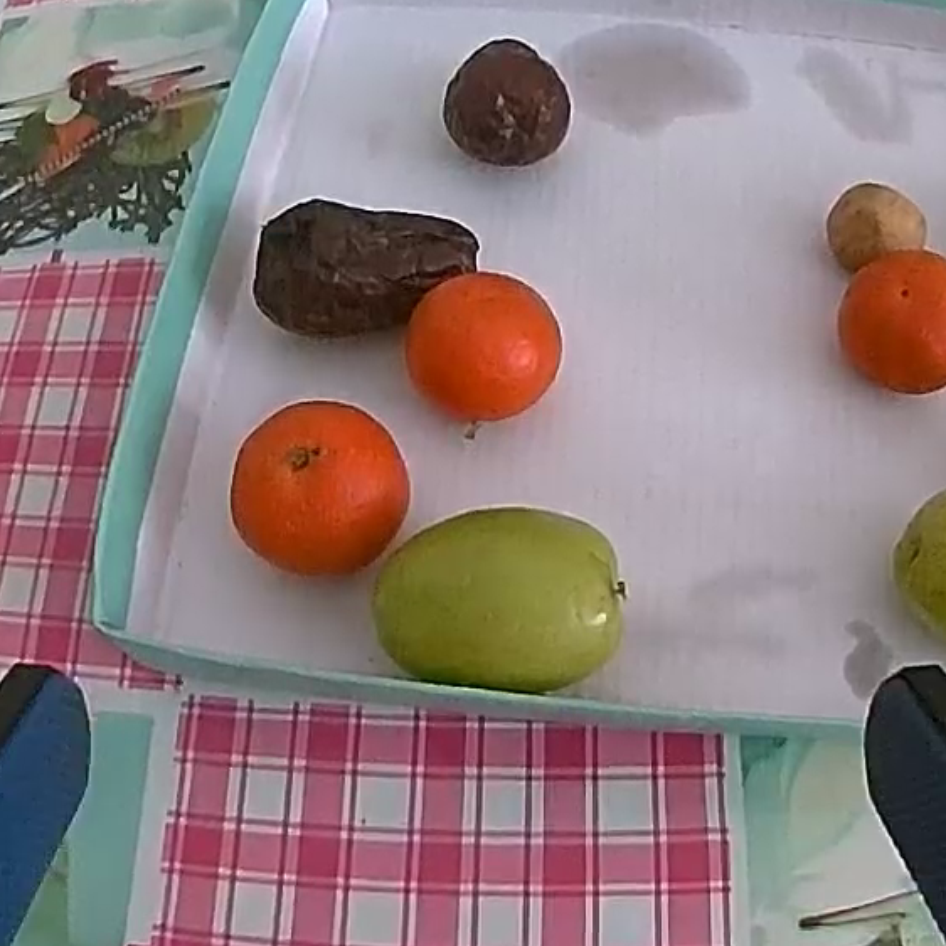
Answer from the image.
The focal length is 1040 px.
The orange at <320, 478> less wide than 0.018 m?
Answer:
no
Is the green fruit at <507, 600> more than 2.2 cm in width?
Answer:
yes
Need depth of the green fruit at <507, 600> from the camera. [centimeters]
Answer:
19.6 cm
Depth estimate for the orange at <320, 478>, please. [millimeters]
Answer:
212 mm
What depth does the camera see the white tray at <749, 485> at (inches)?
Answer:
9.4 in
